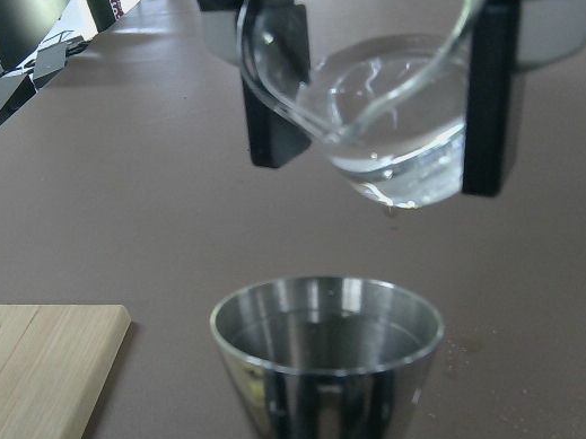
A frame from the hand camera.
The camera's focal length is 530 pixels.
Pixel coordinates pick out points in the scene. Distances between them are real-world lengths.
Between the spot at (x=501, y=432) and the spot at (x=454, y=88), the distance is 235 millimetres.
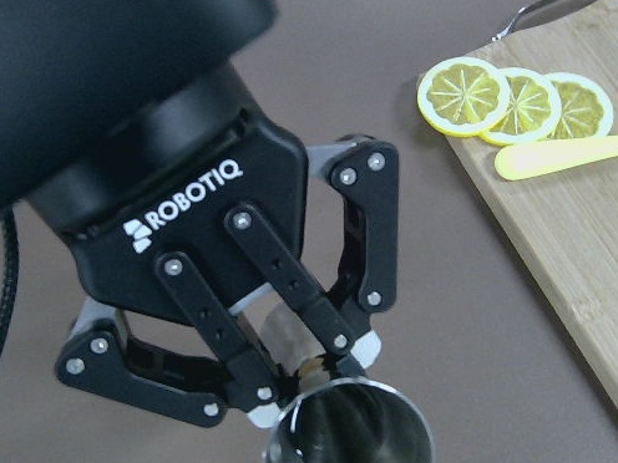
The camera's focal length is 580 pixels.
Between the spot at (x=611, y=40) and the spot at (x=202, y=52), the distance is 398 millimetres.
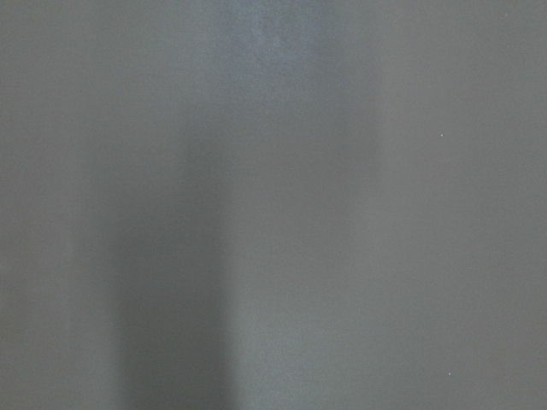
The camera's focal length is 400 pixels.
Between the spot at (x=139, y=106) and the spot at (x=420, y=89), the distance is 246 millimetres.
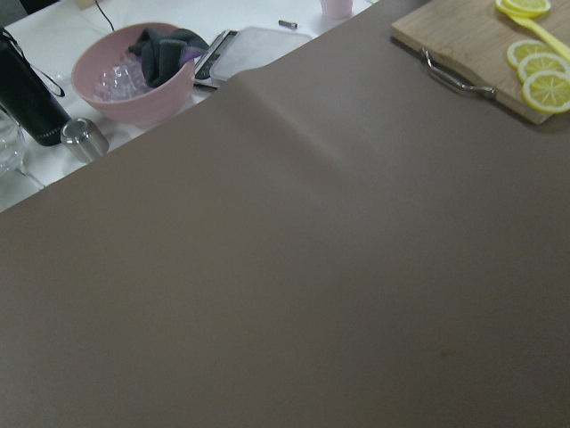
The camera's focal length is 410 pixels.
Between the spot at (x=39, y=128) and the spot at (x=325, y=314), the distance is 571 millimetres.
